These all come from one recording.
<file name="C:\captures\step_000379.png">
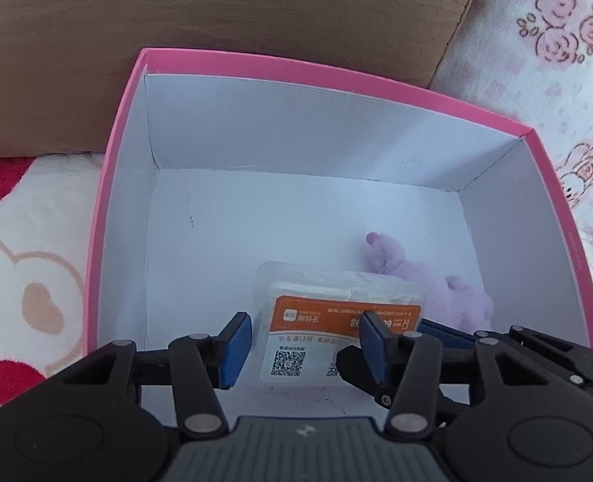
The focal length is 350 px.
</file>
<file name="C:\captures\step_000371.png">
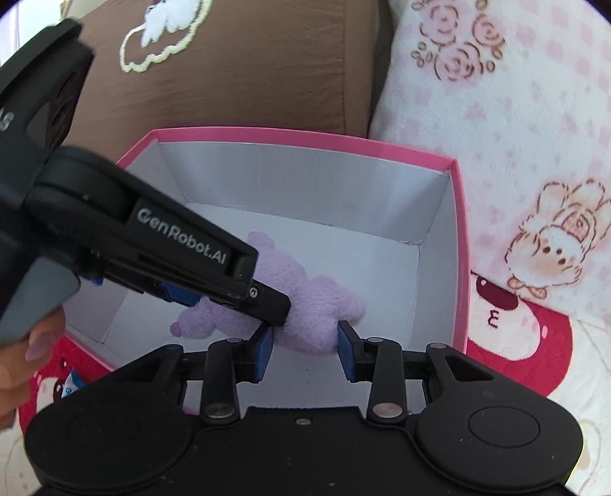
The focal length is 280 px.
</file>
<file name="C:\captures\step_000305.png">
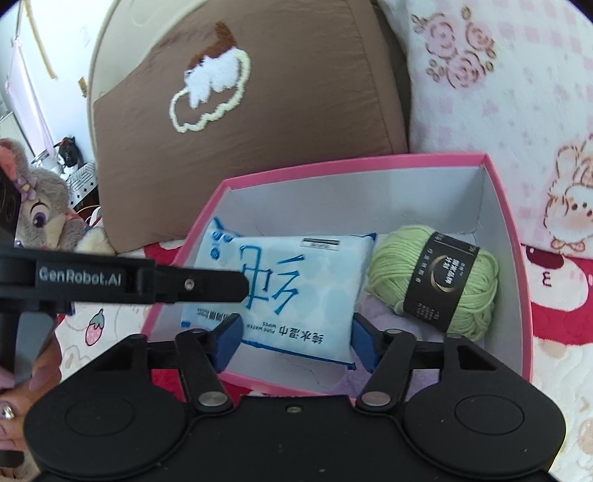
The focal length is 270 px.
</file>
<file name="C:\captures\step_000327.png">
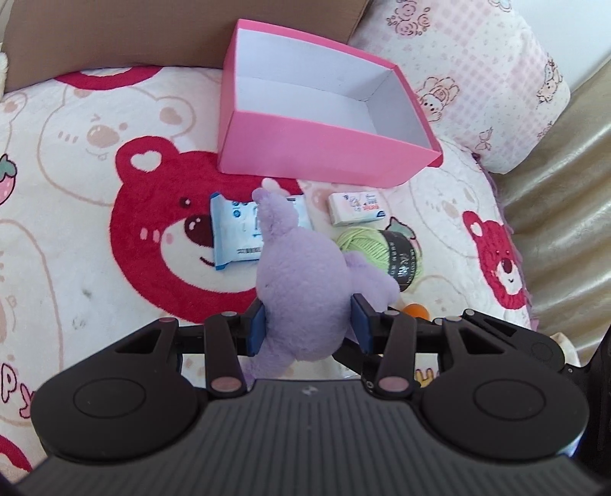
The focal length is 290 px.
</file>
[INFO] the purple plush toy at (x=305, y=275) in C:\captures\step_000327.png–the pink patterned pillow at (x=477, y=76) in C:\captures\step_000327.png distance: 59 centimetres
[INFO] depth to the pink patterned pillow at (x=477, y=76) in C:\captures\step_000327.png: 45 centimetres
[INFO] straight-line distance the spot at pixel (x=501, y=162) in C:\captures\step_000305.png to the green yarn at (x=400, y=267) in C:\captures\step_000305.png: 14 centimetres
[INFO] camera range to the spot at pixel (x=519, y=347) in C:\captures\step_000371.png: 19 centimetres
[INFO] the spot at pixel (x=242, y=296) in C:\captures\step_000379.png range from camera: 22 centimetres
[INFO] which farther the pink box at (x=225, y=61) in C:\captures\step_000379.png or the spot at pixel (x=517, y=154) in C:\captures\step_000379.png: the spot at pixel (x=517, y=154) in C:\captures\step_000379.png
